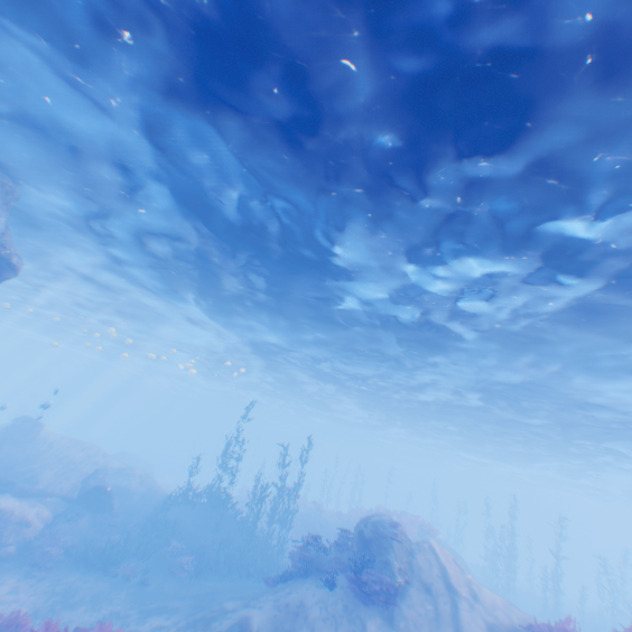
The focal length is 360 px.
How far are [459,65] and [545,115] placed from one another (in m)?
1.93

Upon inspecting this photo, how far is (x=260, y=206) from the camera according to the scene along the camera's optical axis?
1149 cm

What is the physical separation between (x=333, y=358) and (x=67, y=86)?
63.6 feet

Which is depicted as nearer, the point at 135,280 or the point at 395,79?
the point at 395,79

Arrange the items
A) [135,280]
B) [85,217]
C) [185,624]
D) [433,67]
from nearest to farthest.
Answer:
[433,67]
[185,624]
[85,217]
[135,280]

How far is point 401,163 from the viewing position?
8418 millimetres

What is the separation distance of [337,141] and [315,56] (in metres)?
1.93

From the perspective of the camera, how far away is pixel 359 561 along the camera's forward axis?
12350 millimetres

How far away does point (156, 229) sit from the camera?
1476 cm

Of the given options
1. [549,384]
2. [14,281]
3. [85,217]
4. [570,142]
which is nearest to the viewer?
[570,142]

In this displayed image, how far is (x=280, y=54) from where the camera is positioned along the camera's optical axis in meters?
6.86

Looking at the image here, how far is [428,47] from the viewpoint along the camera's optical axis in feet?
19.8

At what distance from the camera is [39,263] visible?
23.1 meters

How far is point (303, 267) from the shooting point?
14.3 metres

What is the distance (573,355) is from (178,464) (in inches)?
2736

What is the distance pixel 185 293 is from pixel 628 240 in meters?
19.5

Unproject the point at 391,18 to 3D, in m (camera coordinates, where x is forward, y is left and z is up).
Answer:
(5.80, -1.27, 5.01)

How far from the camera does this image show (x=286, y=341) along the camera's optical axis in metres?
24.1

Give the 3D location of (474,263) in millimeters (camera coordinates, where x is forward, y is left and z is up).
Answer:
(11167, -5028, 1672)

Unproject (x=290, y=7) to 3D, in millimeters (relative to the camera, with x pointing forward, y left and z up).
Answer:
(6069, 437, 5405)

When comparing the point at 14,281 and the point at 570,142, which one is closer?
the point at 570,142

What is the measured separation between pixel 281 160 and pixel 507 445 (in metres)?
37.7
